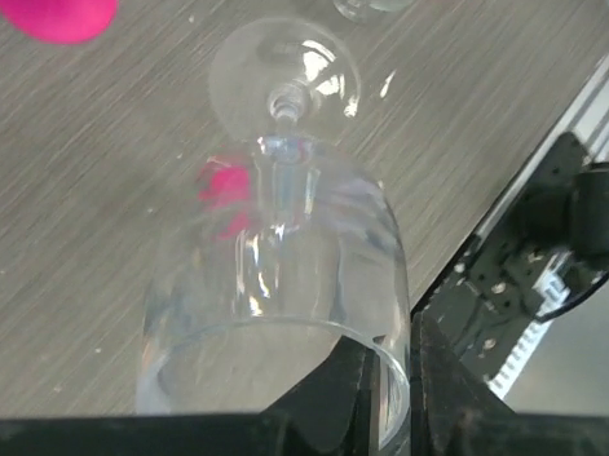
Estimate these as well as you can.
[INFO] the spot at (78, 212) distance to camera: 414 mm.
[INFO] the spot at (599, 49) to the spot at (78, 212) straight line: 531 mm.
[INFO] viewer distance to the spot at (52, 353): 405 mm.
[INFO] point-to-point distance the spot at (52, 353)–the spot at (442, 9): 425 mm.
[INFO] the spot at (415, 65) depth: 499 mm.
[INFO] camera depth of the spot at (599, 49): 570 mm.
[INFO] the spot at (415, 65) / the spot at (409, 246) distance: 163 mm.
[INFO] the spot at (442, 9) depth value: 510 mm.
